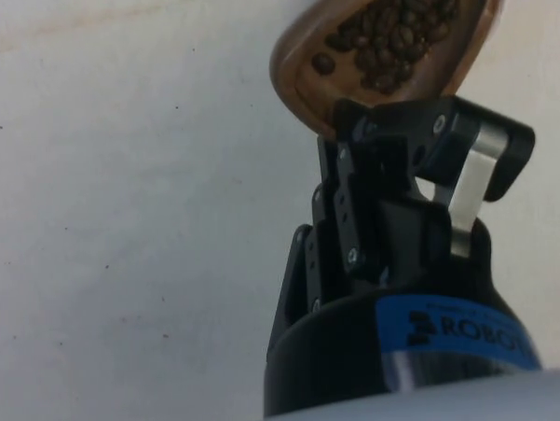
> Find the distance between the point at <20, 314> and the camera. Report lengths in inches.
Approximately 21.3 inches.
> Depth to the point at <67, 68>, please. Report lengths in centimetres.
Looks like 44.5 centimetres.
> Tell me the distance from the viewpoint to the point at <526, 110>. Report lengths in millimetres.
Estimated at 447 millimetres.
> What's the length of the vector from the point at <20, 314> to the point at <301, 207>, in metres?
Close to 0.288 metres.
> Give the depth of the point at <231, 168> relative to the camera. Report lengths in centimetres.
The depth is 47.4 centimetres.
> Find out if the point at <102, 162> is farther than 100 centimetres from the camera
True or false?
False
